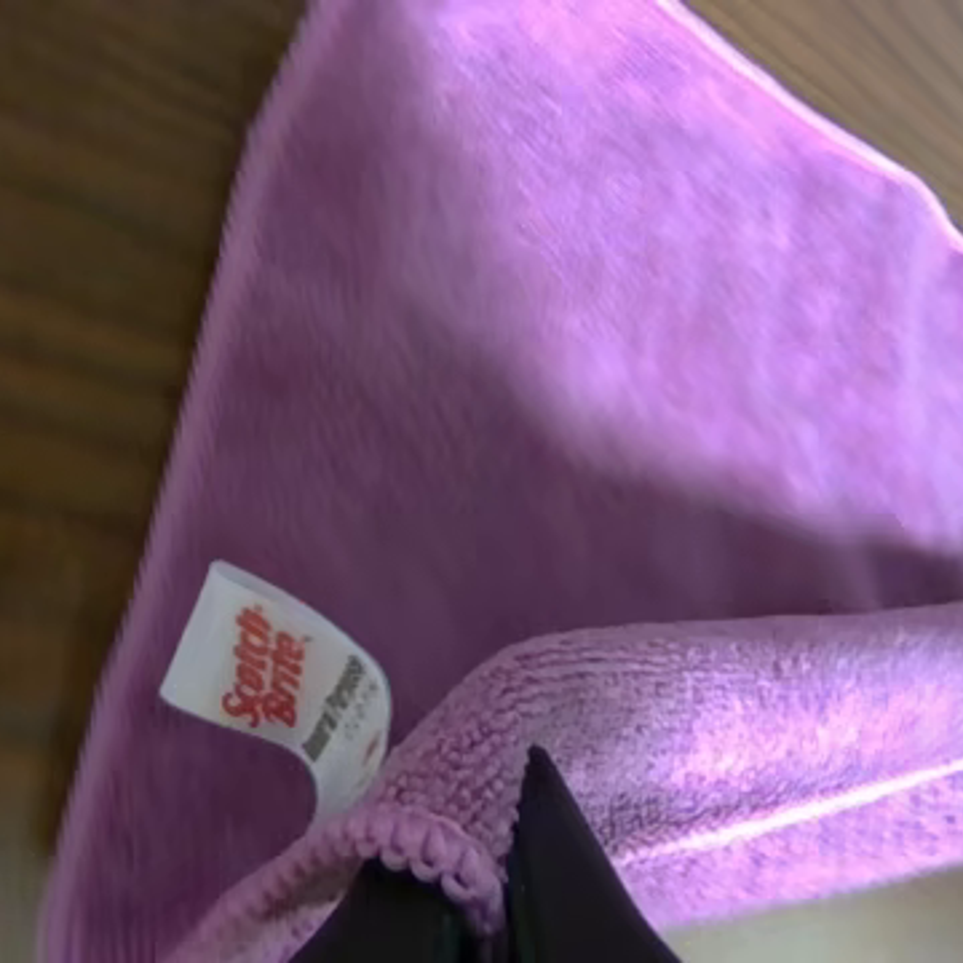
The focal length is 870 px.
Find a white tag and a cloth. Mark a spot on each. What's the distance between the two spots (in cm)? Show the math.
White tag: at (271, 672), depth ≈ 13.6 cm
Cloth: at (632, 378), depth ≈ 18.2 cm
Gap across the image ≈ 8.2 cm
Depth gap = 18.2 - 13.6 = 4.6 cm
Straight-line distance = √(gap across the image² + depth gap²) = √(8.2² + 4.6²) = 9.4 cm
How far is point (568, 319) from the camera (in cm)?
17.1
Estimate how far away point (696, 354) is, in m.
0.192
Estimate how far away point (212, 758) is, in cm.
13.1
